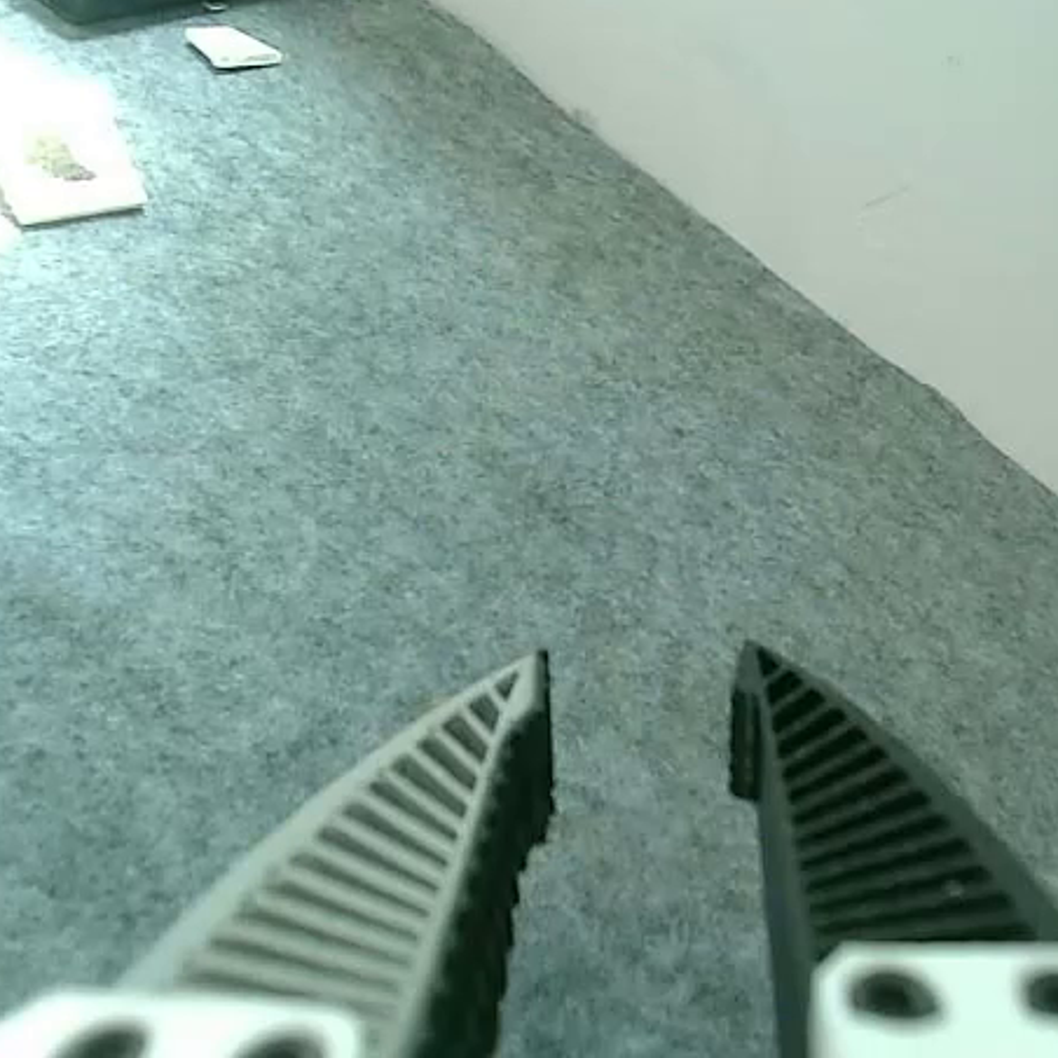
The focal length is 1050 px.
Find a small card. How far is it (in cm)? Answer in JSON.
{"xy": [235, 47], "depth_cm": 38.6}
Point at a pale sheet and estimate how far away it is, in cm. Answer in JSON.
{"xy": [38, 162], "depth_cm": 30.8}
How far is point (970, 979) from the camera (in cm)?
7.3
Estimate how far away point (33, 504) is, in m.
0.236
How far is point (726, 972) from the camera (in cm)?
23.2
